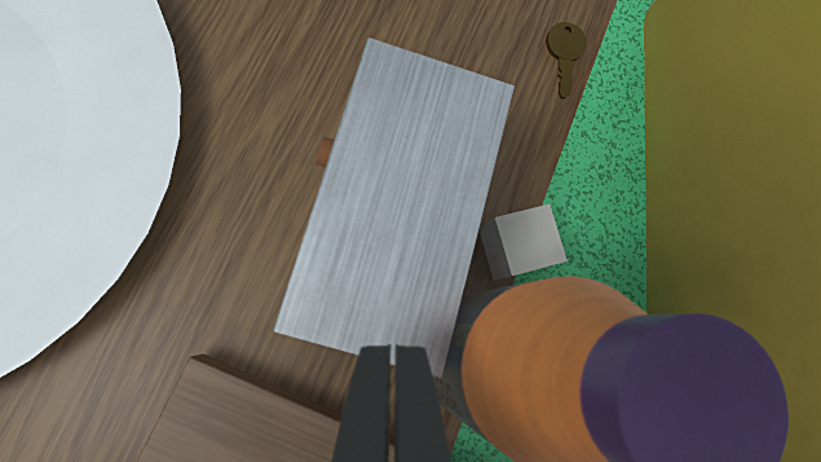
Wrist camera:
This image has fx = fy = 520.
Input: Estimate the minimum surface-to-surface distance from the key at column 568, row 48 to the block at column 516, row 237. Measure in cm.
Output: 6.3
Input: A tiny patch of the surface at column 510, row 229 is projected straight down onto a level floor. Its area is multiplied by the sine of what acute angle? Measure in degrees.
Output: 90
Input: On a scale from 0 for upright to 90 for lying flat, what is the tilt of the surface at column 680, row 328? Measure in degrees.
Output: 90
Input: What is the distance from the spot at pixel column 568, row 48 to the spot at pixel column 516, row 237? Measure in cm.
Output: 11.0
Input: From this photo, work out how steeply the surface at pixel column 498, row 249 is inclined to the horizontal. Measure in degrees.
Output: 89
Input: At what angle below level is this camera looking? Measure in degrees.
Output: 77
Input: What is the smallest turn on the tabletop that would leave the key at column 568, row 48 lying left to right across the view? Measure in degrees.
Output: 75
